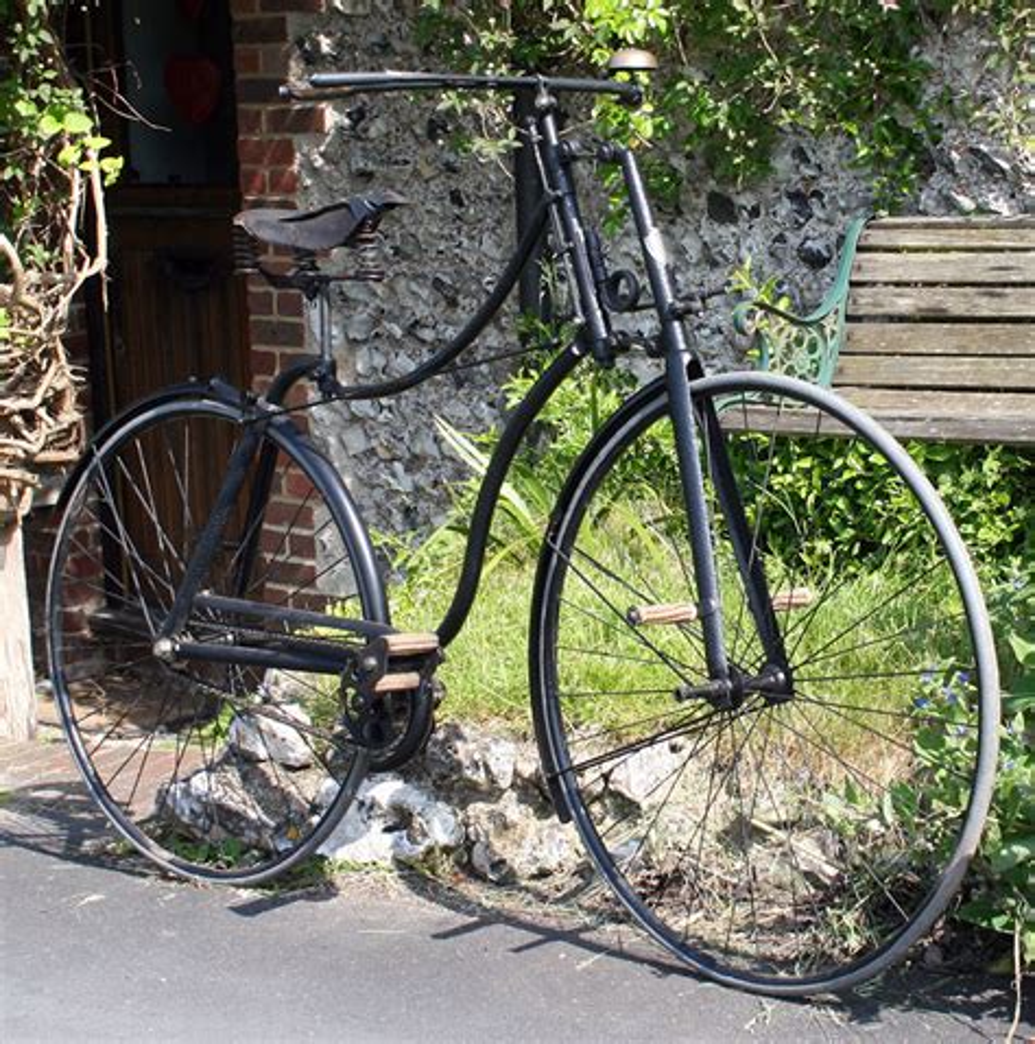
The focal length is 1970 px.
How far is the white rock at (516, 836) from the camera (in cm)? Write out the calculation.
Endpoints: (467, 843), (580, 843)
True size: about 23.5 cm
Apparent size = 580 - 467 = 113 px
Distance from the camera = focal length * true size / apparent size = 1970 * 23.5 / 113 = 409.7 cm
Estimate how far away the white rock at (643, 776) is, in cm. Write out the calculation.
Endpoints: (607, 784), (688, 746)
True size: about 18.1 cm
Apparent size = sqrt((688 - 607)^2 + (784 - 746)^2) = 89 px
Distance from the camera = focal length * true size / apparent size = 1970 * 18.1 / 89 = 400.6 cm
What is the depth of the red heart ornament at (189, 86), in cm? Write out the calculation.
Endpoints: (191, 55), (192, 124)
True size: about 23.7 cm
Apparent size = sqrt((192 - 191)^2 + (124 - 55)^2) = 69 px
Distance from the camera = focal length * true size / apparent size = 1970 * 23.7 / 69 = 676.7 cm
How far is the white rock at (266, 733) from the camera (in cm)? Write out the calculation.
Endpoints: (229, 741), (308, 742)
True size: about 17.5 cm
Apparent size = sqrt((308 - 229)^2 + (742 - 741)^2) = 79 px
Distance from the camera = focal length * true size / apparent size = 1970 * 17.5 / 79 = 436.4 cm
